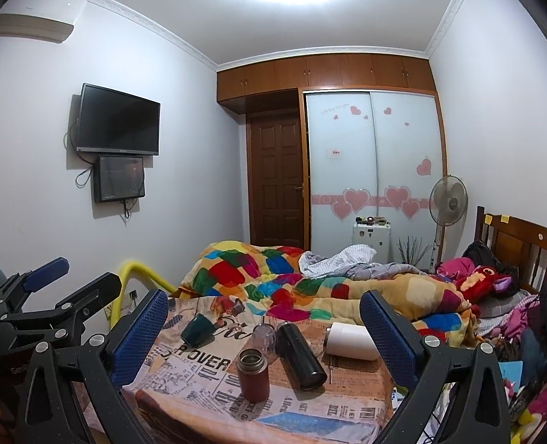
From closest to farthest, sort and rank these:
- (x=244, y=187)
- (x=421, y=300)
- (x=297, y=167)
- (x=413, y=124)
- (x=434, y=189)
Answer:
(x=421, y=300) → (x=434, y=189) → (x=413, y=124) → (x=297, y=167) → (x=244, y=187)

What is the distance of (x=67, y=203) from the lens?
912 millimetres

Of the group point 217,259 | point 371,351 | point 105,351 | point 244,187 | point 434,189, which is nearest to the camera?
point 105,351

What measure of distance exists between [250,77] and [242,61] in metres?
0.276

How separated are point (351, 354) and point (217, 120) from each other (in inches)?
108.55

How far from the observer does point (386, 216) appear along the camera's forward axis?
2161mm

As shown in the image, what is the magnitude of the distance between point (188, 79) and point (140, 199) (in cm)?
138.2

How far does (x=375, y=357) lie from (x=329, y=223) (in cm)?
200.9

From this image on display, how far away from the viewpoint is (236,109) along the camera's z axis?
2.849m

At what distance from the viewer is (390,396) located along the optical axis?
1.092 feet

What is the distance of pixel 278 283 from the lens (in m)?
1.109

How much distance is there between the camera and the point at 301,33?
172.2 cm

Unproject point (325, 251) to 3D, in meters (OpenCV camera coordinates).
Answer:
(0.567, 0.318, 2.427)

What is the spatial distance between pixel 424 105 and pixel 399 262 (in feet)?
5.674

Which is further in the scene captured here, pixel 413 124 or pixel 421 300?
pixel 413 124

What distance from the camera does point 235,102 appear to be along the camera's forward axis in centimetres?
260.1

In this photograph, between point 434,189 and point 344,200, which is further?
point 344,200

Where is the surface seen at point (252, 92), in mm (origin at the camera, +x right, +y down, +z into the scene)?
(-227, -1518, 2351)

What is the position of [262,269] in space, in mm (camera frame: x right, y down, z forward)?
(-60, 258, 1234)

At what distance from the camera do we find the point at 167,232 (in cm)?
181.0

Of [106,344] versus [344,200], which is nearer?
[106,344]

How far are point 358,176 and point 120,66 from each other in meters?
2.373

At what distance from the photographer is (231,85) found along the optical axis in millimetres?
2407
